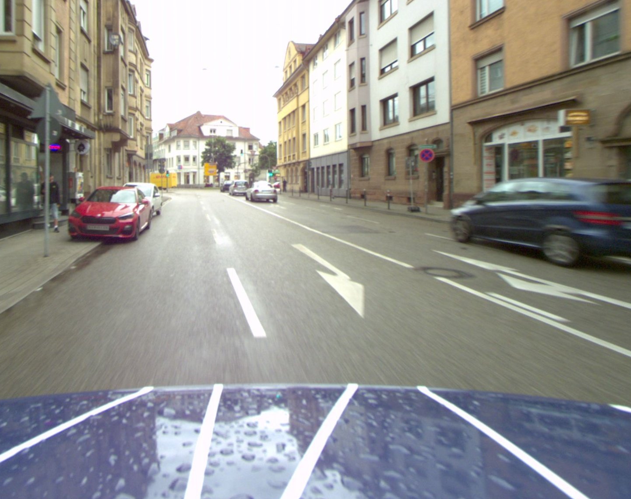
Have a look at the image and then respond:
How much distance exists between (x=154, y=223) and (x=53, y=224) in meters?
4.83

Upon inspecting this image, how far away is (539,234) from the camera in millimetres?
8575

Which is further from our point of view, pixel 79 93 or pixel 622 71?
pixel 79 93

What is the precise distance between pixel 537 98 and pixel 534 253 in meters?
9.39

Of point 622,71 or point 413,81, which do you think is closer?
point 622,71

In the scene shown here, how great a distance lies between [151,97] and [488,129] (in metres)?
30.8

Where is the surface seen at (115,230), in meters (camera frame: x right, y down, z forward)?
(-4.98, -0.41, 9.12)

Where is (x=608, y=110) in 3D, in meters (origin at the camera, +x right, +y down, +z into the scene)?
(8.20, -4.18, 13.46)

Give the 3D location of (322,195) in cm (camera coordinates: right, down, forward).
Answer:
(32, -496, 3677)

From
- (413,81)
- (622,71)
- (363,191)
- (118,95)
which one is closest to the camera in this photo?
(622,71)

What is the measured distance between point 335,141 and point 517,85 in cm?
1912

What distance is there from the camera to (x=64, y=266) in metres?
6.99

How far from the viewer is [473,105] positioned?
1857 centimetres

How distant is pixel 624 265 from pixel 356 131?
23.4 metres

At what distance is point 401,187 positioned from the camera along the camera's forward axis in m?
24.9

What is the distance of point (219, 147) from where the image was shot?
71816mm

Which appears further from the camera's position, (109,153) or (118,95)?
(109,153)

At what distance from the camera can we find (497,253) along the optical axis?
9.87 metres

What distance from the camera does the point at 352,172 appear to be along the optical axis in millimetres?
31728

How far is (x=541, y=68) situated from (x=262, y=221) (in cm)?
1109

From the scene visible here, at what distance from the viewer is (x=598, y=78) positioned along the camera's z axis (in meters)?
13.6

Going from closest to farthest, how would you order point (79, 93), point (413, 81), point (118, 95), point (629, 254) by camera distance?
point (629, 254), point (79, 93), point (118, 95), point (413, 81)

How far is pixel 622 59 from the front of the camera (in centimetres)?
1280
